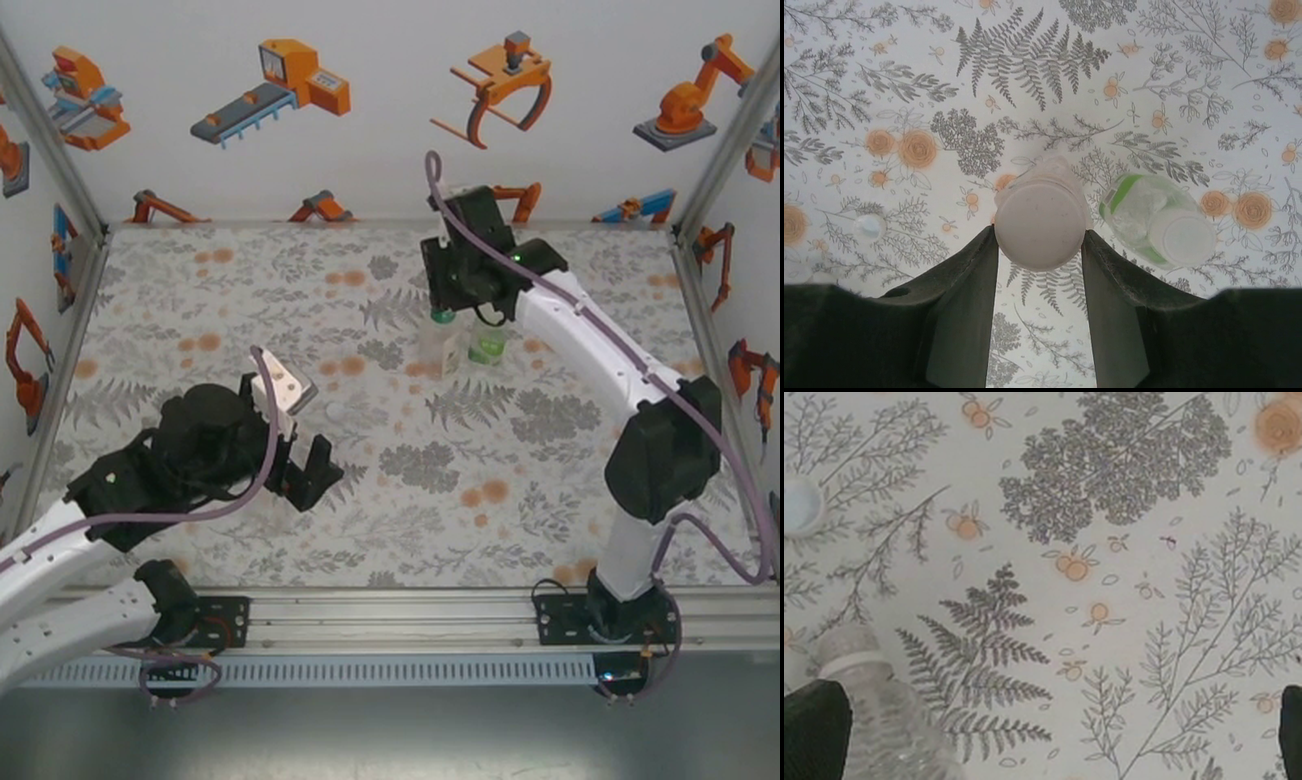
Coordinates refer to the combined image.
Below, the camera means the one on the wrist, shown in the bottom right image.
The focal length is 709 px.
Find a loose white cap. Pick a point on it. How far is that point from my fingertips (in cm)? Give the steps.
Where the fingertips would meet: at (1061, 698), depth ≈ 14.9 cm
Loose white cap: at (791, 504), depth ≈ 35.6 cm
Ahead = object depth - fingertip depth = 35.6 - 14.9 = 20.7 cm
Right of the fingertips ≈ -13.4 cm
Down from the fingertips ≈ -7.1 cm
Distance = √(ahead² + right² + down²) = √(20.7² + (-13.4)² + (-7.1)²) = 25.7 cm
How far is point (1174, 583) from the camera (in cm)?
36.8
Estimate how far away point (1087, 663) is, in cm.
35.6
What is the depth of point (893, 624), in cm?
35.1
